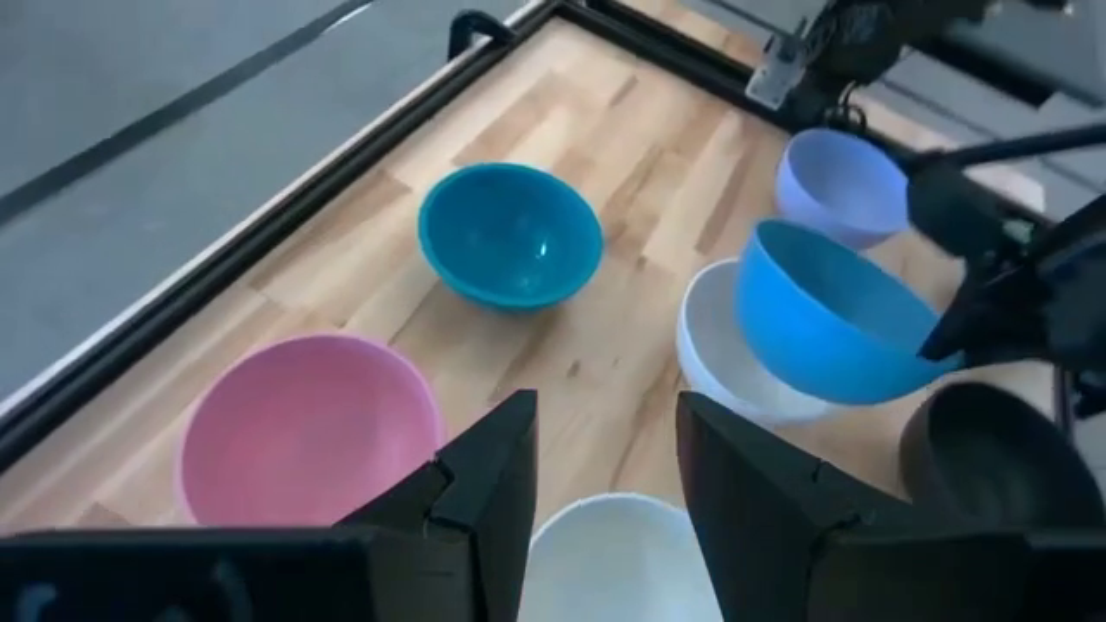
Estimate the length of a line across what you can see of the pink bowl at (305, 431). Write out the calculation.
Actual size ≈ 15.4 cm
Edges: (185, 430), (443, 430)
Size in the image = 443 − 185 = 258 px
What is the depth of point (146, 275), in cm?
144.6
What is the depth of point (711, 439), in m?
0.09
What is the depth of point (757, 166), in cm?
74.0
